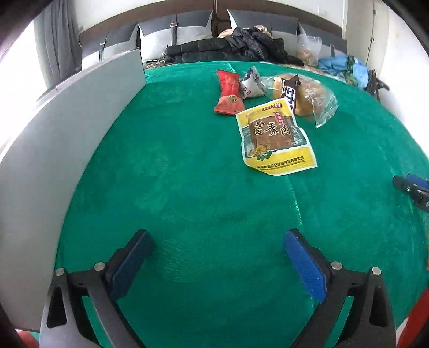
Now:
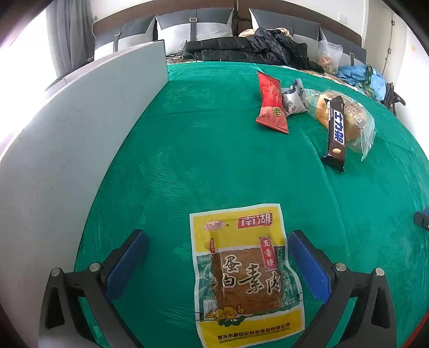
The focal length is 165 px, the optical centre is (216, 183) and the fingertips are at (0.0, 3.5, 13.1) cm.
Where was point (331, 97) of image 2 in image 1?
[287, 78]
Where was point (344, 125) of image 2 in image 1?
[295, 99]
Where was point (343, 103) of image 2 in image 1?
[298, 81]
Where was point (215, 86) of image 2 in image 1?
[186, 84]
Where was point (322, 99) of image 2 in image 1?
[277, 81]
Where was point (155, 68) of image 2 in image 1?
[132, 74]
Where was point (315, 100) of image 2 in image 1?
[272, 83]
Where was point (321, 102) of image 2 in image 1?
[277, 83]
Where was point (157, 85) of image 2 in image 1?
[134, 88]
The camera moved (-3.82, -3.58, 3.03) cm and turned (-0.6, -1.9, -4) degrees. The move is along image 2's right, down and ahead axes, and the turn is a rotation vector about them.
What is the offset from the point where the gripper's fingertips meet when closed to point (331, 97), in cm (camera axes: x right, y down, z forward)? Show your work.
In image 1: (287, 78)
Lens distortion: too large to triangulate
Depth by eye: about 16.7 cm
Right of the camera: about 16.4 cm
Down from the camera: about -12.3 cm
Offset = (right, down, depth) - fingertips = (16.4, -12.3, 16.7) - (0.0, 3.5, 13.1) = (16.4, -15.8, 3.6) cm
Would closing now pinch that exact spot? no
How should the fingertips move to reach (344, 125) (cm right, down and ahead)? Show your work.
In image 1: (295, 99)
Lens distortion: too large to triangulate
Depth by eye: about 14.2 cm
Right of the camera: about 15.1 cm
Down from the camera: about -6.8 cm
Offset = (right, down, depth) - fingertips = (15.1, -6.8, 14.2) - (0.0, 3.5, 13.1) = (15.1, -10.3, 1.1) cm
Would closing now pinch that exact spot? no
